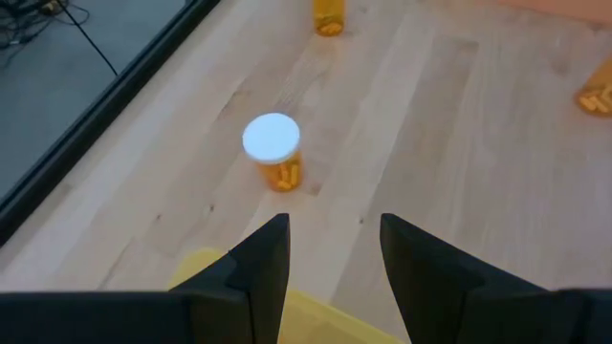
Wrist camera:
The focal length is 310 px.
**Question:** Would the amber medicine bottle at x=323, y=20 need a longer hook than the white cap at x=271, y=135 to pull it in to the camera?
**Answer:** yes

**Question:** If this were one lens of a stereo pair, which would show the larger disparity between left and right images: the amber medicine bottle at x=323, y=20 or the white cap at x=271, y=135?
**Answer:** the white cap

